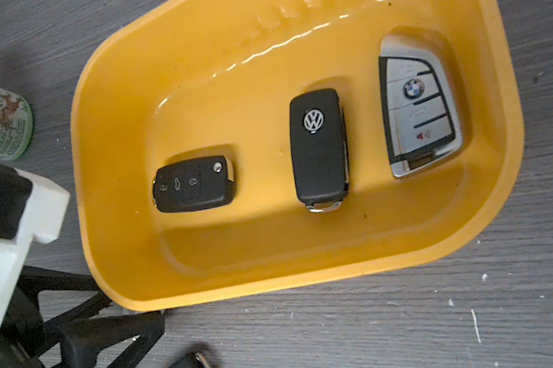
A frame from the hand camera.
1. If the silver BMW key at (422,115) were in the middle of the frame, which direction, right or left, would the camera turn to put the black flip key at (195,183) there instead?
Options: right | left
left
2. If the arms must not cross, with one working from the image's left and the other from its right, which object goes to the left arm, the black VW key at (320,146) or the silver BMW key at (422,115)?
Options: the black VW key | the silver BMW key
the black VW key
